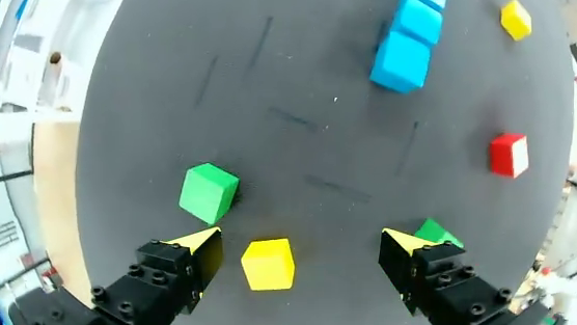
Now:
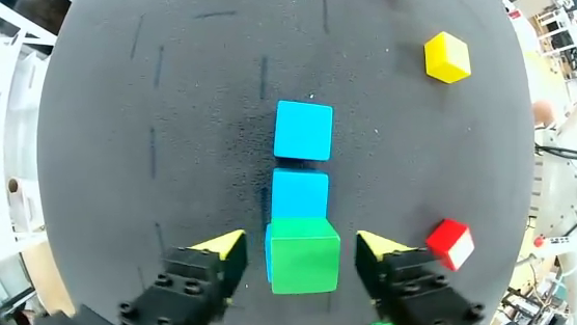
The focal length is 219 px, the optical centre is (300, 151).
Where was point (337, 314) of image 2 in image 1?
[404, 182]
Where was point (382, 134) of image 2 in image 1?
[469, 36]
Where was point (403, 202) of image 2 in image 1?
[478, 93]
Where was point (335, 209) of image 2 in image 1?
[432, 64]
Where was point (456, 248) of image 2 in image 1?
[517, 150]
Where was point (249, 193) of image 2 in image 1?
[371, 21]
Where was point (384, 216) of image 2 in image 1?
[465, 94]
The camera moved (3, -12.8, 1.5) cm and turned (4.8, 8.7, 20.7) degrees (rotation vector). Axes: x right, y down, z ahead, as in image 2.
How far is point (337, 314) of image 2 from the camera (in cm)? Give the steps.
In image 1: (404, 182)
Lens distortion: too large to triangulate
Depth ≈ 14.8 cm
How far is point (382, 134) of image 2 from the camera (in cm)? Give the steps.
In image 1: (469, 36)
Lens distortion: too large to triangulate
Depth ≈ 15.2 cm
